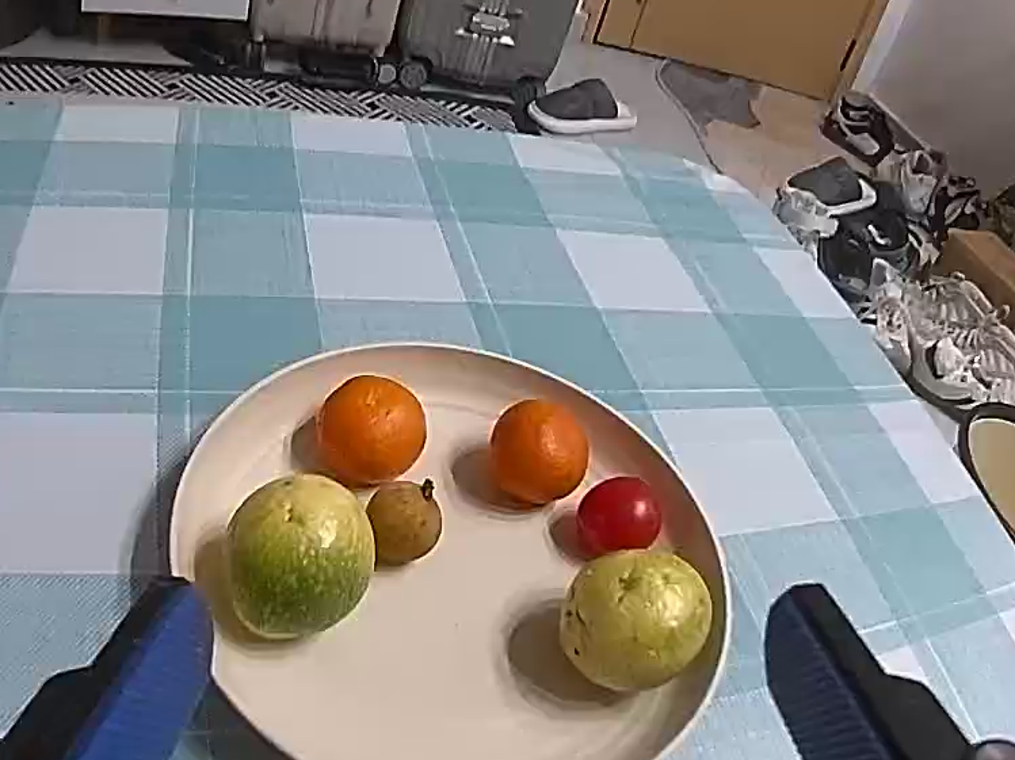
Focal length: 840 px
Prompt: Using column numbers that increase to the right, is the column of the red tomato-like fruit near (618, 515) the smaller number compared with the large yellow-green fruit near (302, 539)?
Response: No

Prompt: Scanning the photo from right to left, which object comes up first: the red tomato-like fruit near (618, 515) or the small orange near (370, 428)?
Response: The red tomato-like fruit

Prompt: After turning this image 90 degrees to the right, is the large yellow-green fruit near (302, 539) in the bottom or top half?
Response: Top

